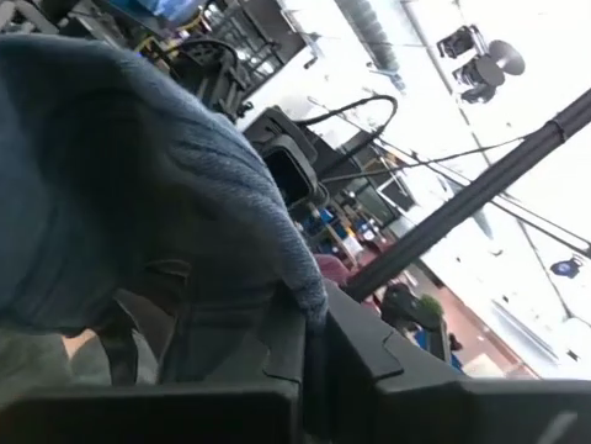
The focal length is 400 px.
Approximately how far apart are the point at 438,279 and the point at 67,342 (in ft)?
16.97

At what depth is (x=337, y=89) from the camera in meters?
5.13

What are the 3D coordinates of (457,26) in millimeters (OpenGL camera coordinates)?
(1465, 1777, -3744)

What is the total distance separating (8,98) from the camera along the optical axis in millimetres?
98

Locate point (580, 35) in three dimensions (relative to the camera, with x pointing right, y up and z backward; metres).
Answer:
(1.998, 1.314, -2.957)

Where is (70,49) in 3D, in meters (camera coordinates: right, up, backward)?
(-0.057, 0.043, -0.096)

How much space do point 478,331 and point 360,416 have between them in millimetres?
5392

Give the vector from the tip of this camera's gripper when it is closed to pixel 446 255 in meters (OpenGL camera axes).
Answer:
(1.857, -0.401, -4.978)

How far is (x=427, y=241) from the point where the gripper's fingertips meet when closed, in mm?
550

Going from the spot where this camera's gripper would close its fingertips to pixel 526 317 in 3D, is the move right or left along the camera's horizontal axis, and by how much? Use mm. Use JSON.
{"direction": "right", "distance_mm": 2609}

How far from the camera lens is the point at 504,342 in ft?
15.74

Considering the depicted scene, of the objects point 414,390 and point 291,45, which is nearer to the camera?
point 414,390

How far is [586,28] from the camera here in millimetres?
2906

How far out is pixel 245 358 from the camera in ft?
0.21

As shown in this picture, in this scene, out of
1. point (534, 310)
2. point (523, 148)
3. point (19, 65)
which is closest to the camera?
point (19, 65)

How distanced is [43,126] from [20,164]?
0.01 metres

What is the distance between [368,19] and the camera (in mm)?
4537

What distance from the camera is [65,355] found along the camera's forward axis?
1.274 feet

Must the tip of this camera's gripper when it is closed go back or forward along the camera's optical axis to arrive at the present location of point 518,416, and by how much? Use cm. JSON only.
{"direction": "back", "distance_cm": 7.3}

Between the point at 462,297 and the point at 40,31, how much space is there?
16.843ft

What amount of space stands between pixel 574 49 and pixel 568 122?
3142mm

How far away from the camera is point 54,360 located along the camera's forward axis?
1.225 feet

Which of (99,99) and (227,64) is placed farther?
(227,64)

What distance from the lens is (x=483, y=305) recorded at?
4.93 metres

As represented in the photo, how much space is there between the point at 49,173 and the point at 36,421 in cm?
9.3

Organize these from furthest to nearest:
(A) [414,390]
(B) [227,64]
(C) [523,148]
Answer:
(C) [523,148] > (B) [227,64] > (A) [414,390]

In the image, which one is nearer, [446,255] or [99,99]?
[99,99]
